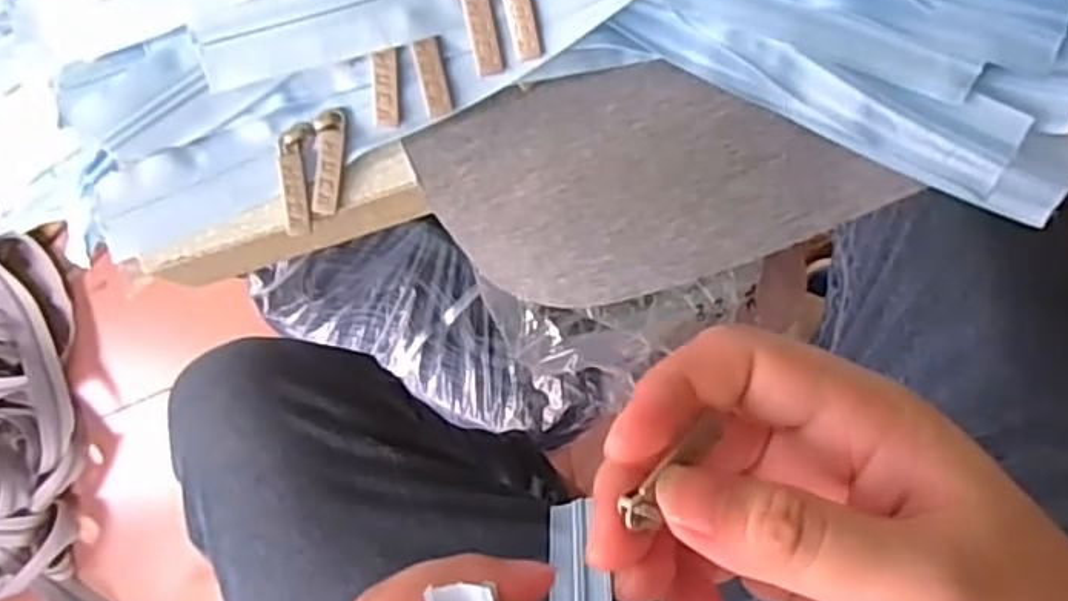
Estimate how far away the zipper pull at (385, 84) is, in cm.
31.0
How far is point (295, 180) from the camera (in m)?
0.318
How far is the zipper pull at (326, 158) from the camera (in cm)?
31.9
